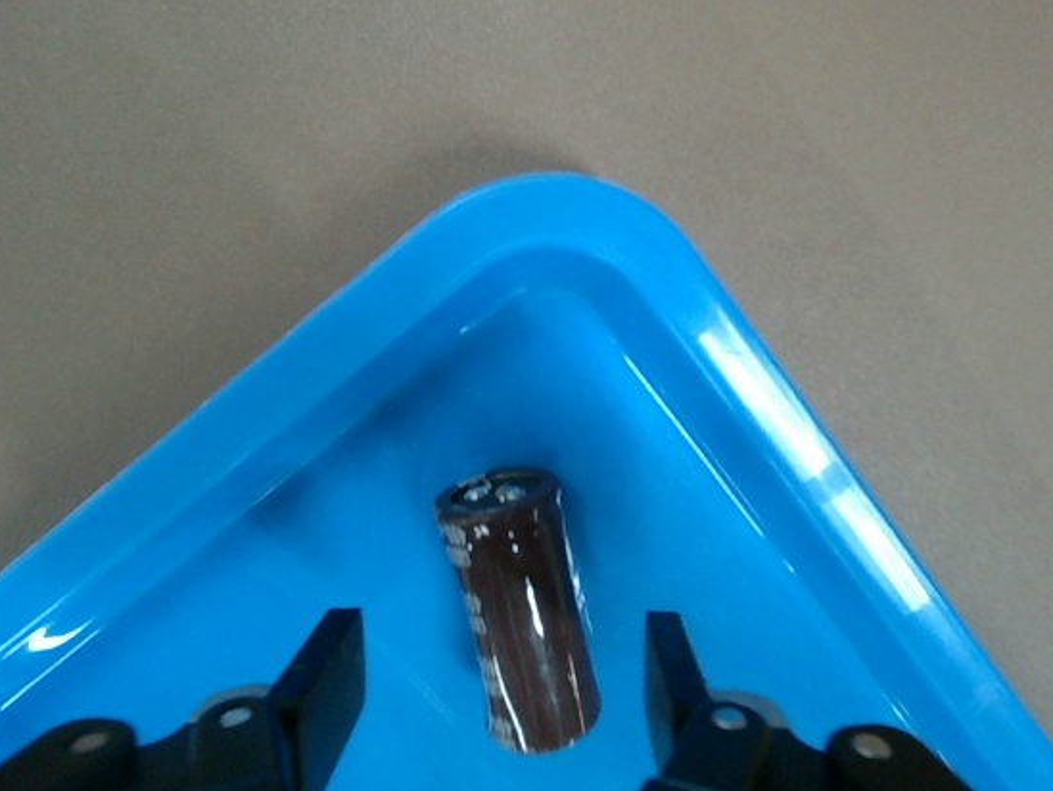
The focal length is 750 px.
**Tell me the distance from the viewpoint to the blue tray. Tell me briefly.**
The scene depth at the blue tray is 0.143 metres.

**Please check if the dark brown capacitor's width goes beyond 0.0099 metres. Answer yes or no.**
Yes.

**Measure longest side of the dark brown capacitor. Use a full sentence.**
At full length, the dark brown capacitor measures close to 0.065 metres.

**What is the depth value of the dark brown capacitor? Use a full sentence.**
The estimated depth of the dark brown capacitor from the camera is 0.162 metres.

